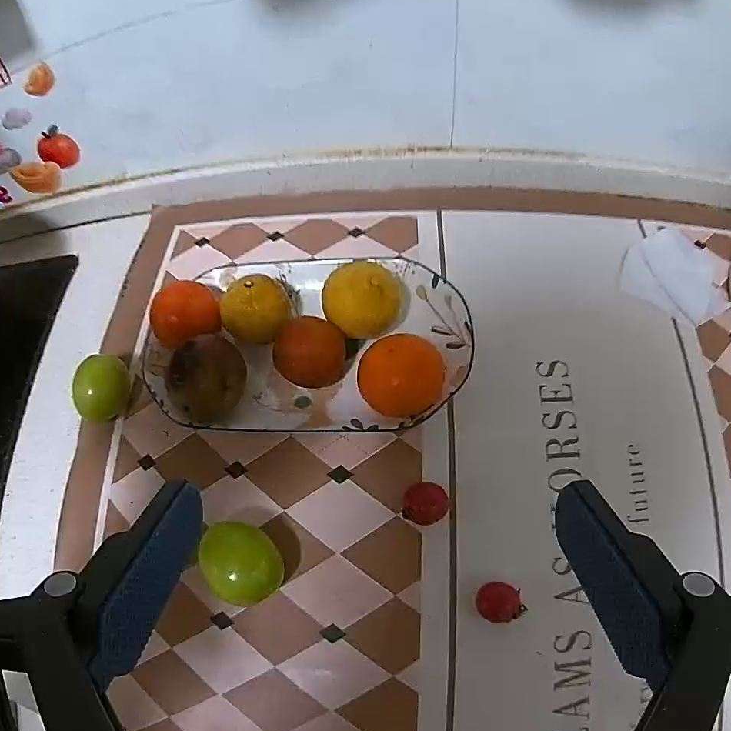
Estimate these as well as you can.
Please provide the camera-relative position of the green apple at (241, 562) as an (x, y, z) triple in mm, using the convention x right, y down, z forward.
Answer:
-88, 134, 278
